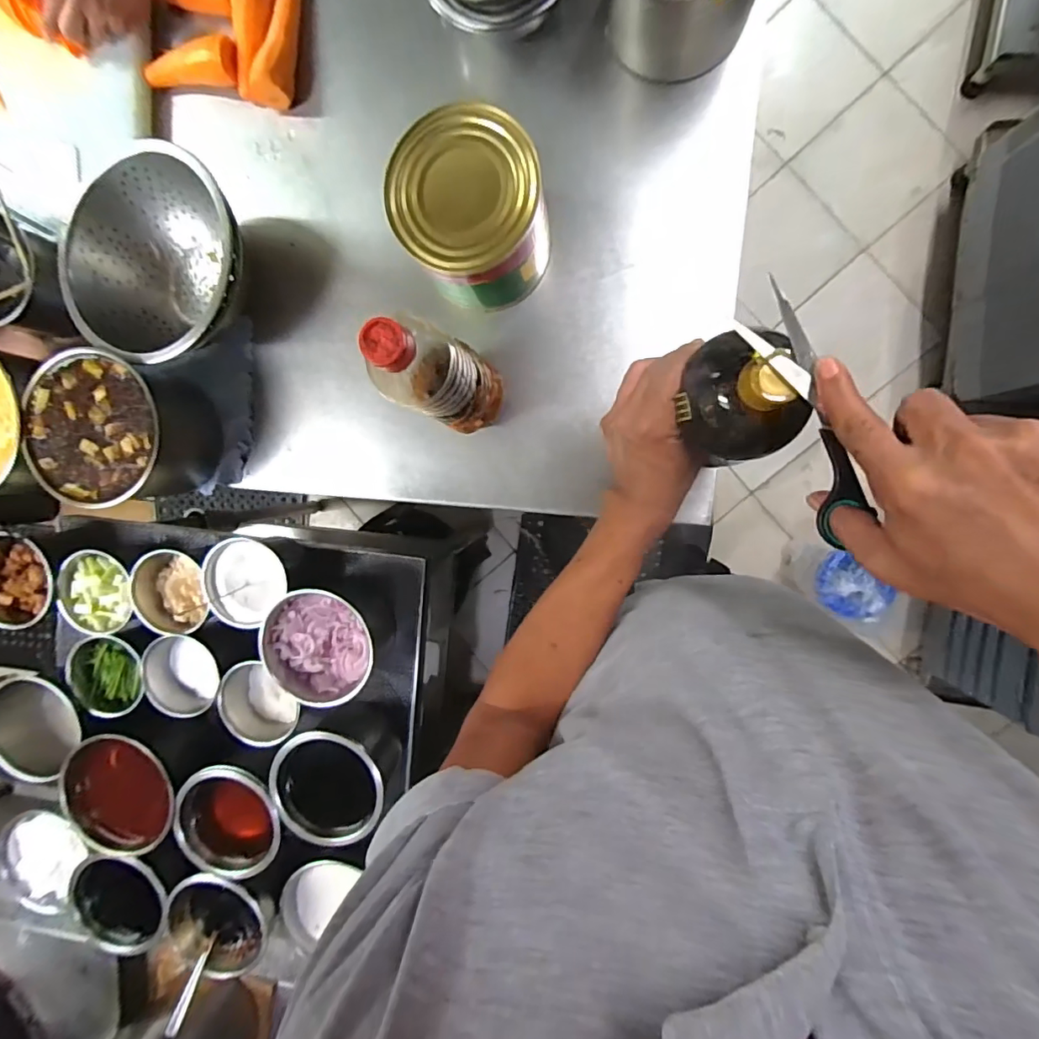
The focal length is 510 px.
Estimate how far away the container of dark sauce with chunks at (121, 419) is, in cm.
62.7
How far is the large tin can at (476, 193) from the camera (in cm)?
54.4
